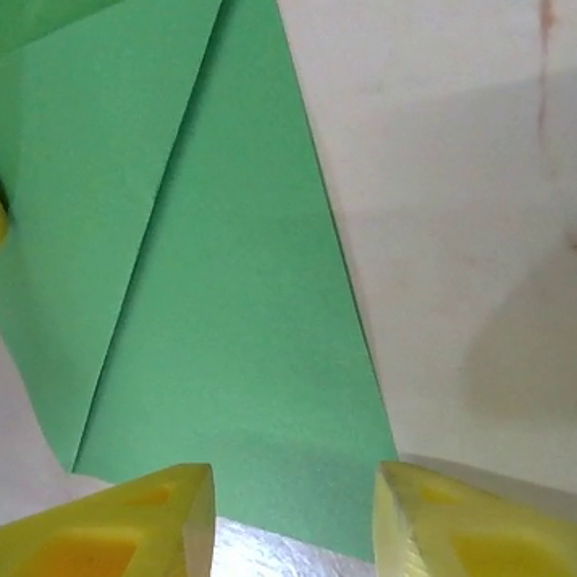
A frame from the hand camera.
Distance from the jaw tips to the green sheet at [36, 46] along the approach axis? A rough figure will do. approx. 3 centimeters
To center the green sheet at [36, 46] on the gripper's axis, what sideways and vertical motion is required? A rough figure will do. left: 4 centimeters and up: 6 centimeters
